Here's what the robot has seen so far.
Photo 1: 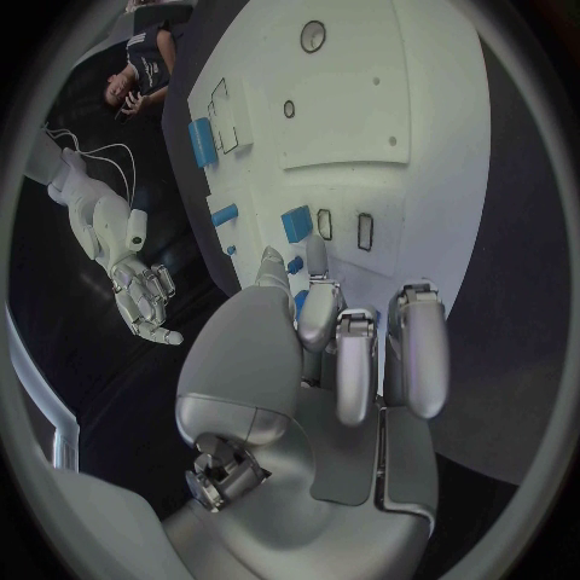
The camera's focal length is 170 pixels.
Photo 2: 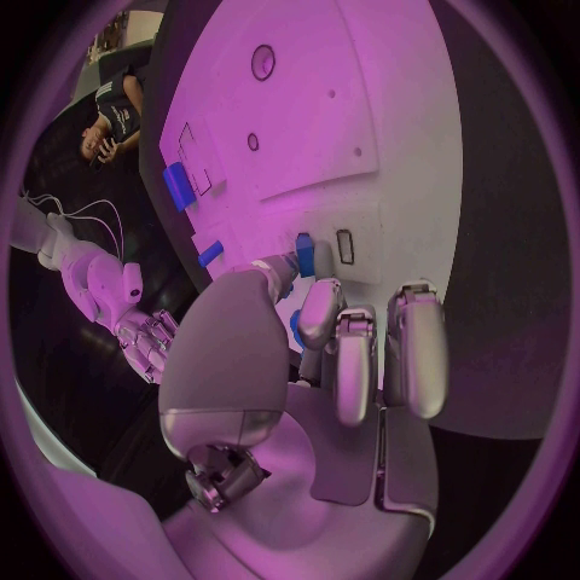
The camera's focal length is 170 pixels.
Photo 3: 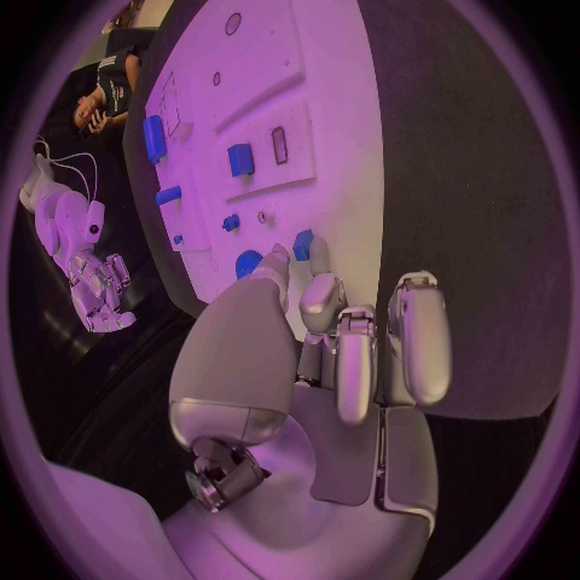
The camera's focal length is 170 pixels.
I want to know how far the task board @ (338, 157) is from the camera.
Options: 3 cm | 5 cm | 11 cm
11 cm
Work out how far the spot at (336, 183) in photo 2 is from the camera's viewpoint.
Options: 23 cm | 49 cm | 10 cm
10 cm
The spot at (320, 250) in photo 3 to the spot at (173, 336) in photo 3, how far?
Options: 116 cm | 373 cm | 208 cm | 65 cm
116 cm
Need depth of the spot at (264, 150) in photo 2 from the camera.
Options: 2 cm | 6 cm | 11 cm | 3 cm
11 cm
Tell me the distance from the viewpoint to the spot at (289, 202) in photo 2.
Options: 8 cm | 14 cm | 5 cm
14 cm
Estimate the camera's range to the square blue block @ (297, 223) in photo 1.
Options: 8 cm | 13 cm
13 cm
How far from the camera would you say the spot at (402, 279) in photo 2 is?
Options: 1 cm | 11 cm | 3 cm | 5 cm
11 cm
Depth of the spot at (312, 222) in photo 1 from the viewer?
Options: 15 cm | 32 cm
15 cm
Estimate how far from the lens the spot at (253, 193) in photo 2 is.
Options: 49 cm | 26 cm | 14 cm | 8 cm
14 cm
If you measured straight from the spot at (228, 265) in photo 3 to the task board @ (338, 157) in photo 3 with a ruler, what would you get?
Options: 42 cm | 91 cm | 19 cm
19 cm
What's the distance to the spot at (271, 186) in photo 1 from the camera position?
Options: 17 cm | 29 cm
17 cm
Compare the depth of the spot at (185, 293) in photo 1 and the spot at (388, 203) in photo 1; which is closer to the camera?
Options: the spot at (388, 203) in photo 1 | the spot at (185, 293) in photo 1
the spot at (388, 203) in photo 1
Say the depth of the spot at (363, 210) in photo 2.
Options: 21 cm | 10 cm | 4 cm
10 cm
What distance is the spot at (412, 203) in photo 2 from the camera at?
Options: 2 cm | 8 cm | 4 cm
8 cm
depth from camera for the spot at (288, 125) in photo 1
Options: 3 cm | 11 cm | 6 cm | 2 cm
11 cm
